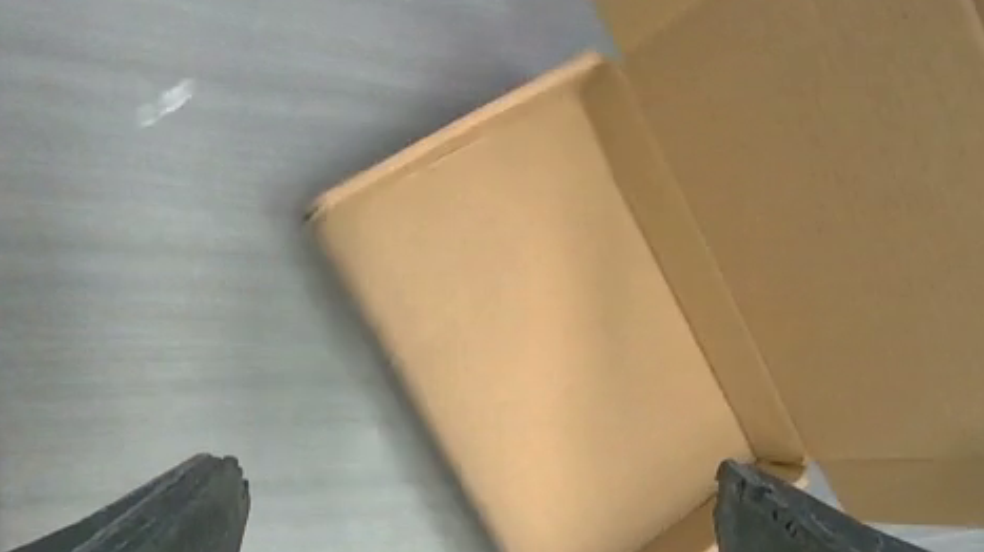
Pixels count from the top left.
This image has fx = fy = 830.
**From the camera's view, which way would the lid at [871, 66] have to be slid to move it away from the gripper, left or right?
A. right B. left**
A

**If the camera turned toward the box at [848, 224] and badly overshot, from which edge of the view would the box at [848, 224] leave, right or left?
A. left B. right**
A

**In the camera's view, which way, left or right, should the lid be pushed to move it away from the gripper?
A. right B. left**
A

